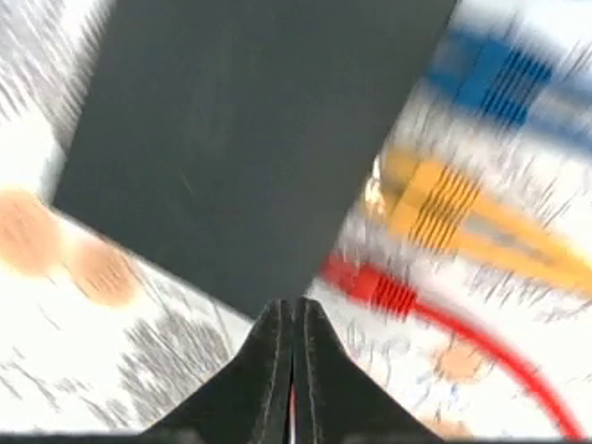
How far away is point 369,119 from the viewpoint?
0.723 feet

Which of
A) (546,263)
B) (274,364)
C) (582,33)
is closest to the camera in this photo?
(274,364)

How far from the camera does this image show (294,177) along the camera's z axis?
9.16 inches

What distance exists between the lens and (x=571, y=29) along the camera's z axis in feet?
0.722

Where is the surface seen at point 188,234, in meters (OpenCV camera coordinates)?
(-0.038, 0.004, 0.249)

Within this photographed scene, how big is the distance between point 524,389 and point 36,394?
21.3 cm

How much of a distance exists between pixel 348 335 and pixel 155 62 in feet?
0.401

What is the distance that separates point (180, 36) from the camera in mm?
230

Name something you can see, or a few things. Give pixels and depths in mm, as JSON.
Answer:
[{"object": "switch", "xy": [265, 58], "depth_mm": 224}]

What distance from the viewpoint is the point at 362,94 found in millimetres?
219

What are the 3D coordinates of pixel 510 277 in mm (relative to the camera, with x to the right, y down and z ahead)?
(75, 20, 247)

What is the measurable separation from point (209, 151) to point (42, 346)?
0.137 m

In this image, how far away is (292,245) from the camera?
0.787ft

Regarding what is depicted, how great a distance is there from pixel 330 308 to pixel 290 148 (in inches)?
2.76

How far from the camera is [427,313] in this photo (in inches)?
10.19

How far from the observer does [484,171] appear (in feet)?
0.785

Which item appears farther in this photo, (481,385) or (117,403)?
(117,403)

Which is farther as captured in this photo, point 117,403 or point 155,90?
point 117,403
